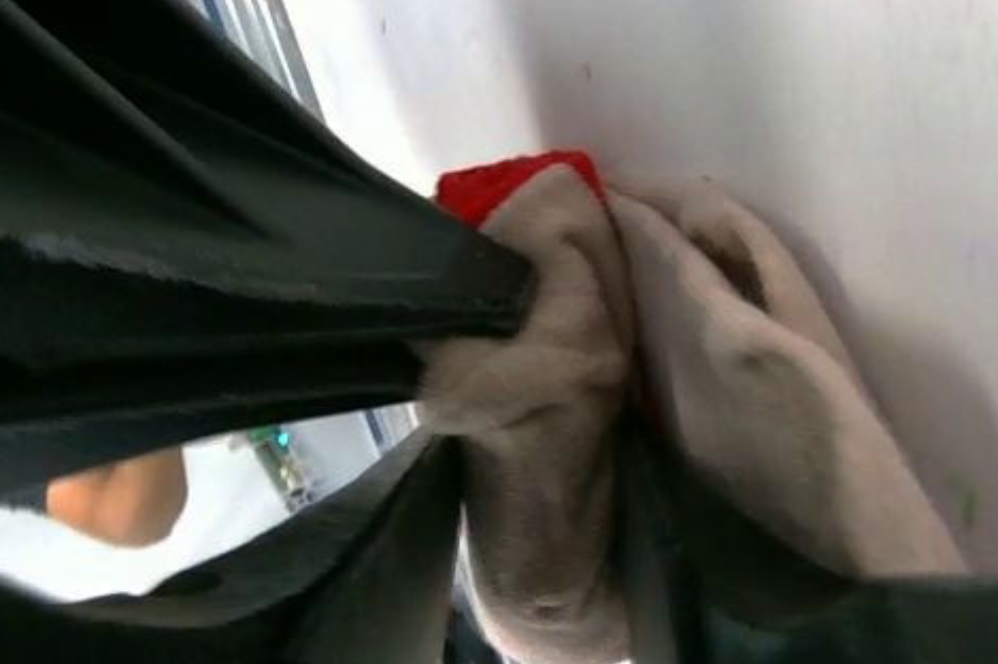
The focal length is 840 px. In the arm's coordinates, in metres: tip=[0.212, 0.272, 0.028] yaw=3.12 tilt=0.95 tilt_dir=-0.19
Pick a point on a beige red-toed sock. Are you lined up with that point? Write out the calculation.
Beige red-toed sock: at (554, 460)
Going straight down, the gripper lands at: (627, 385)
Offset right in the image ~ 0.019 m (measured in the arm's xy plane; from this camera angle, the point appears left of the landing spot)
Offset up in the image ~ 0.017 m (measured in the arm's xy plane; from this camera angle, the point appears below the landing spot)
Image right, in the arm's axes = (cos(yaw), sin(yaw)) = (cos(3.12), sin(3.12)) = (-1.000, 0.022)
Image up, in the arm's axes = (-sin(yaw), cos(yaw)) = (-0.022, -1.000)
Move = offset right * image right + offset up * image up = 0.019 * (-1.000, 0.022) + 0.017 * (-0.022, -1.000) = (-0.019, -0.017) m
New position = tip + move = (0.212, 0.272) + (-0.019, -0.017) = (0.193, 0.255) m
Distance to move = sqrt((-0.019)**2 + (-0.017)**2) = 0.025 m
Lined up (within 0.02 m)? 0.025 >= 0.02, so no
